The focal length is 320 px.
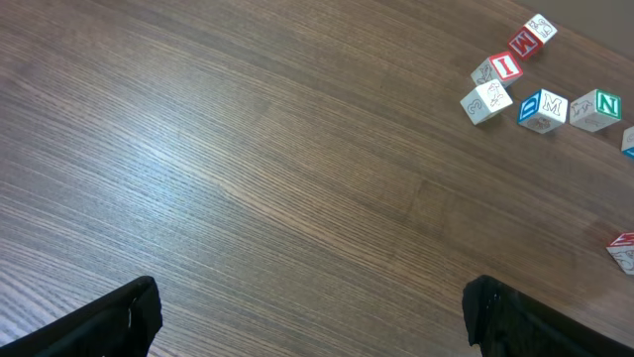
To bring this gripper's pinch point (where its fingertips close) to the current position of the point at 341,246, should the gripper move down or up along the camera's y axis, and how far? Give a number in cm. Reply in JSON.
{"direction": "down", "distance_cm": 2.4}

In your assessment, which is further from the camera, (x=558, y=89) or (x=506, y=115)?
(x=558, y=89)

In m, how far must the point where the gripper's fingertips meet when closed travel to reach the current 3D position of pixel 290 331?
0.18

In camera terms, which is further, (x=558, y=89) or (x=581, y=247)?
(x=558, y=89)

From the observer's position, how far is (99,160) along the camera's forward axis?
0.868 ft

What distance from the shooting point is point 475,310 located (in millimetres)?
95

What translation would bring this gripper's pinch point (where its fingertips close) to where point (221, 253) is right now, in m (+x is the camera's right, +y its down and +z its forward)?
(-0.077, 0.026, 0.164)

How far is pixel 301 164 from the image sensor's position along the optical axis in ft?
0.96

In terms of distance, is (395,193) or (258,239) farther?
(395,193)

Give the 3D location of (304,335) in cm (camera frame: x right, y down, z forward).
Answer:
(-1.1, 12.3, 25.2)

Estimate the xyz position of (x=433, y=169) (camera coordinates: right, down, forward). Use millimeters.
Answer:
(112, -10, 313)

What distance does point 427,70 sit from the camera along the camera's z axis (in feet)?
1.14

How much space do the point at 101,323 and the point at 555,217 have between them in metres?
0.38

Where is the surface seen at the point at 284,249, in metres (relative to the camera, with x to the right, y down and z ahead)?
(-0.028, 0.058, 0.269)

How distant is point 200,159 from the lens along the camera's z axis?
0.915 feet

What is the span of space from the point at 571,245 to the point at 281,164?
294 millimetres

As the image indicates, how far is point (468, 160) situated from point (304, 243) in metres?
0.18

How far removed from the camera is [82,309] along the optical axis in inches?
2.82

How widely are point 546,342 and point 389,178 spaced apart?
24.0cm

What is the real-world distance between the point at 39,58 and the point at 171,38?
113 millimetres

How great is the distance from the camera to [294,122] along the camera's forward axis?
304 mm

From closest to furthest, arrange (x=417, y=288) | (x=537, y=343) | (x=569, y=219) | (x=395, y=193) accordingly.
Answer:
1. (x=537, y=343)
2. (x=417, y=288)
3. (x=395, y=193)
4. (x=569, y=219)

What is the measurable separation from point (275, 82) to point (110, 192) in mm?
174

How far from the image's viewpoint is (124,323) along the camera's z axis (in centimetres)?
7.9

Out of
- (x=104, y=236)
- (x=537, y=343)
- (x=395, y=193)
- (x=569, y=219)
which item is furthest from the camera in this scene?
(x=569, y=219)

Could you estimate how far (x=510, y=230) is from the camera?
12.11 inches

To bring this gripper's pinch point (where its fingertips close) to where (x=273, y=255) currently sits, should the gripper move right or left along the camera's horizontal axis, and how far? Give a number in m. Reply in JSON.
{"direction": "left", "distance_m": 0.035}
